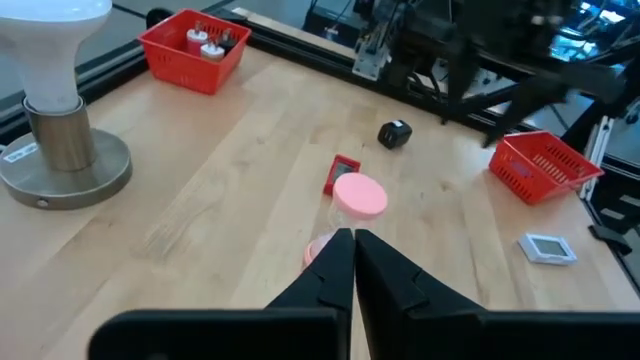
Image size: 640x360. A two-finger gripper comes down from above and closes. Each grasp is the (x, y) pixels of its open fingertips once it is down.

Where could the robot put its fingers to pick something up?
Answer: [[314, 198], [384, 234]]

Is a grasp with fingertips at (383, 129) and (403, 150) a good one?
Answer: Yes

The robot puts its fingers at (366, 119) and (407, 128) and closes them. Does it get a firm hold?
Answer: No

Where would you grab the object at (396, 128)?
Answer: [[370, 134], [414, 143]]

